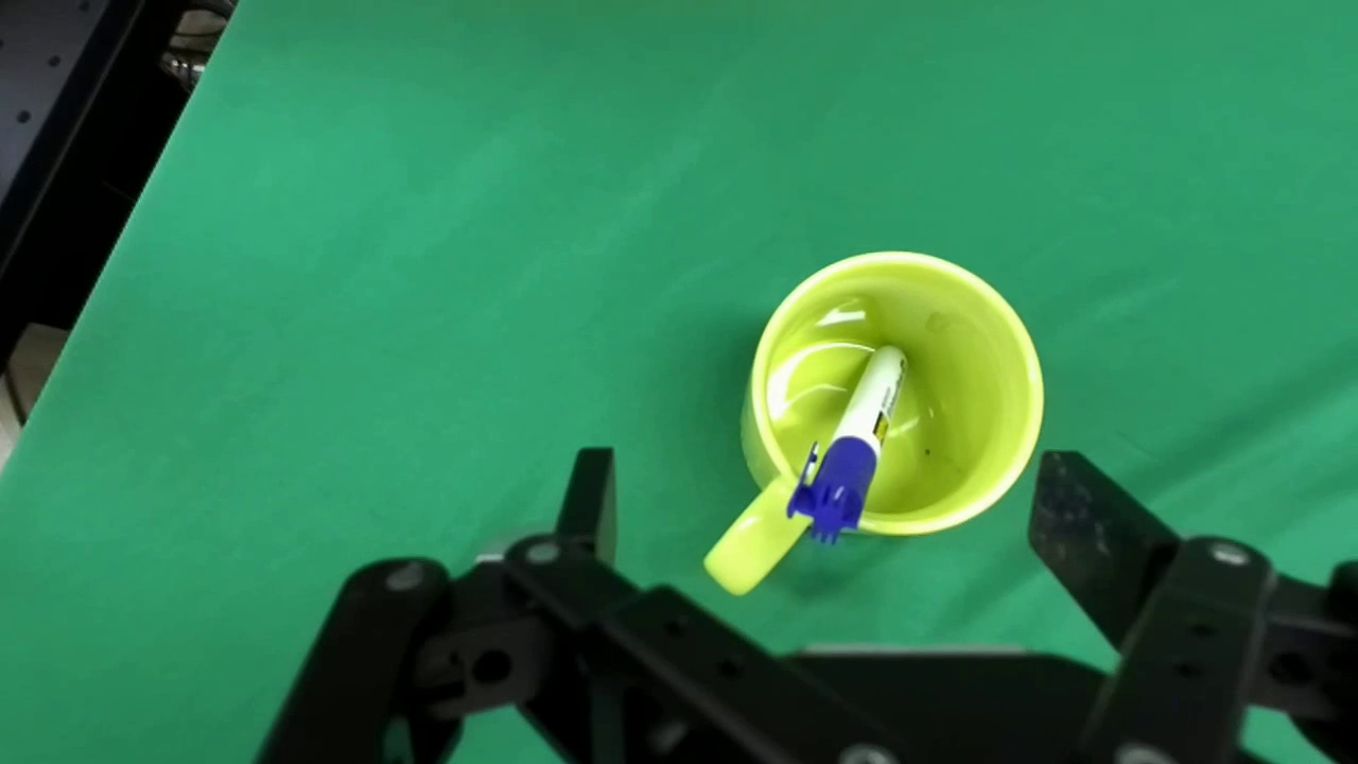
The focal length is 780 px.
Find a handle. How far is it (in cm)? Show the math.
Location: (766, 532)
Edges: (738, 516), (783, 556)
Apparent span = √((783 - 738)² + (556 - 516)²) = 60 px
Real span ≈ 1.9 cm
Depth = focal length · real span / apparent span = 780 · 1.9 / 60 = 24.7 cm
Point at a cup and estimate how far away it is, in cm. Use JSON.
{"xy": [888, 298], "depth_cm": 27.3}
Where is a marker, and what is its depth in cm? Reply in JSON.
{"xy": [828, 500], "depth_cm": 20.5}
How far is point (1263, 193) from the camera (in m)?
0.347
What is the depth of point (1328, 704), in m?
0.113
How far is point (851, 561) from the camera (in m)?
0.317
